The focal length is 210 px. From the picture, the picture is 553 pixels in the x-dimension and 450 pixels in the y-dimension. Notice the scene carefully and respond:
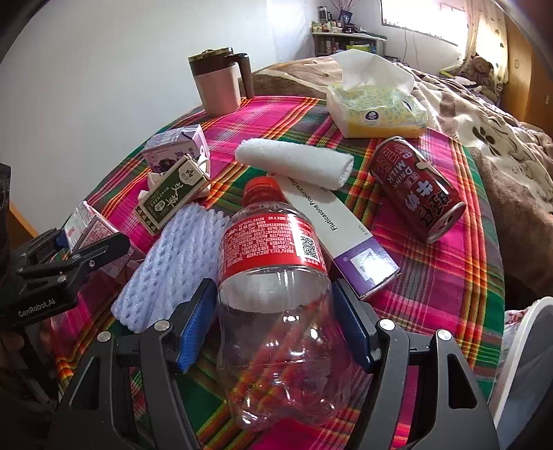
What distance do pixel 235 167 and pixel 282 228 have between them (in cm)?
15.4

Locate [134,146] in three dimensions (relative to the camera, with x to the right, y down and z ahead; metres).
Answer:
(-0.772, -0.474, 0.962)

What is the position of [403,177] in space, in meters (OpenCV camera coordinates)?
(0.102, -0.041, 0.138)

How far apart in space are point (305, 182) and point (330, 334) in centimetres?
12.2

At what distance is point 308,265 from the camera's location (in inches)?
3.82

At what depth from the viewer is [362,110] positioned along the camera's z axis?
8.30 inches

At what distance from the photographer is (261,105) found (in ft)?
1.162

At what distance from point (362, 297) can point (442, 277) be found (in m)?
0.082

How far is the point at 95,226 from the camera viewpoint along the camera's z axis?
0.116 meters

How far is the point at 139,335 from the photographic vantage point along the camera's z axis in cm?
6.9

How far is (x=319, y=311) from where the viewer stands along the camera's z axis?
88mm

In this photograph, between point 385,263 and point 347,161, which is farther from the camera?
point 347,161

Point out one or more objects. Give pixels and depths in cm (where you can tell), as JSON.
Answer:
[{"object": "red milk-drink can", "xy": [418, 194], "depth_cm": 12.7}, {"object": "long medicine box", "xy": [332, 228], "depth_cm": 14.0}, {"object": "rolled towel", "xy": [297, 164], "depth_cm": 16.4}, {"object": "empty cola bottle", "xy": [277, 277], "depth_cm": 9.1}, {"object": "tissue pack", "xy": [377, 107], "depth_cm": 20.9}, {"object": "white foam net", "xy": [172, 259]}]

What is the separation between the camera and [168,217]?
163mm

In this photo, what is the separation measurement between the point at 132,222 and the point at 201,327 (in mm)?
183

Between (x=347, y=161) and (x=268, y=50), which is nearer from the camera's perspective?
(x=347, y=161)

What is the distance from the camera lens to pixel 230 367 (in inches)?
2.99

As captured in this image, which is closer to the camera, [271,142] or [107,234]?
[107,234]
